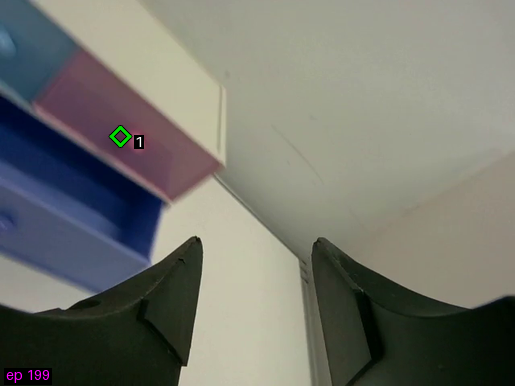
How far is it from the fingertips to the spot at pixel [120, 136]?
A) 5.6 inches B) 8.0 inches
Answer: B) 8.0 inches
